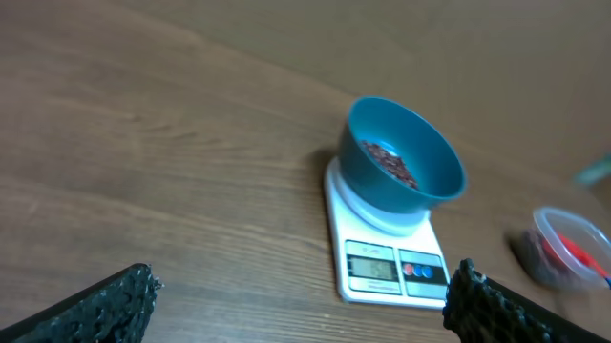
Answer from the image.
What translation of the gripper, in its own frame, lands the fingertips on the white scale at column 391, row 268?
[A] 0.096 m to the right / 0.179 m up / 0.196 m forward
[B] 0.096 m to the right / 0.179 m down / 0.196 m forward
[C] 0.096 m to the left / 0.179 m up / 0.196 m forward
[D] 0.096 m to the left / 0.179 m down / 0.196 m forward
B
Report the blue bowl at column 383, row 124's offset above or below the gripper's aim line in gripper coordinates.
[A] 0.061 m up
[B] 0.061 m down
B
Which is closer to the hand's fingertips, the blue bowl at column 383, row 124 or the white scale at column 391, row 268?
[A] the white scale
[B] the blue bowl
A
